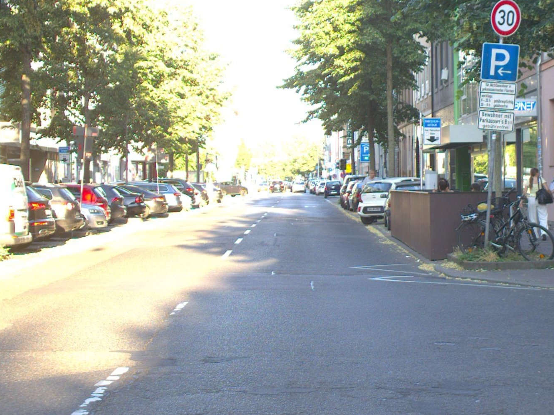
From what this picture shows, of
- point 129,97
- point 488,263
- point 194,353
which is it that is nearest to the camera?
point 194,353

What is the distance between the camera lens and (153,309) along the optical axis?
17201mm

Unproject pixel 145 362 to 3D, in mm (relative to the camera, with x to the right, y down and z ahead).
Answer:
(-1131, 1329, 12374)

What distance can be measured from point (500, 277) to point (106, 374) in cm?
1180

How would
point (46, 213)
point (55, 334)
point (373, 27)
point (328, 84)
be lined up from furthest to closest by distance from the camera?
1. point (328, 84)
2. point (373, 27)
3. point (46, 213)
4. point (55, 334)

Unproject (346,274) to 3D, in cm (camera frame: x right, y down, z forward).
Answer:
(116, 110, 2367)

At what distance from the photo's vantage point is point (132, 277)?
2327 centimetres

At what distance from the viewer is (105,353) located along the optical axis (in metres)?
12.9

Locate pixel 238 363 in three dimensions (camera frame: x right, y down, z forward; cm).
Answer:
(-32, 130, 1209)

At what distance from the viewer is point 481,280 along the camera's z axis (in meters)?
21.7

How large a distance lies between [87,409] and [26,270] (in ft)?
56.7

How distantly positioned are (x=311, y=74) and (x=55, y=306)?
45.8 meters

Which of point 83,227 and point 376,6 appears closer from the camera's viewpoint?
point 83,227

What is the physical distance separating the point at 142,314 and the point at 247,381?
5.91 meters

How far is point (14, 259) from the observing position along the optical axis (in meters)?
27.5

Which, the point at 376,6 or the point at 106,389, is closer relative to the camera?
the point at 106,389

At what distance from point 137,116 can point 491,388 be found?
42.8 meters

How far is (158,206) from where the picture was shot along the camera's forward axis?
5995cm

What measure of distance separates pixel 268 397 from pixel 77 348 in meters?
3.68

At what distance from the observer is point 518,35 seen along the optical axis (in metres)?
23.0

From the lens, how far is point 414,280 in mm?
22180

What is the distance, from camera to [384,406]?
9.69m

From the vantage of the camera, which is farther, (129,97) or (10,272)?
(129,97)
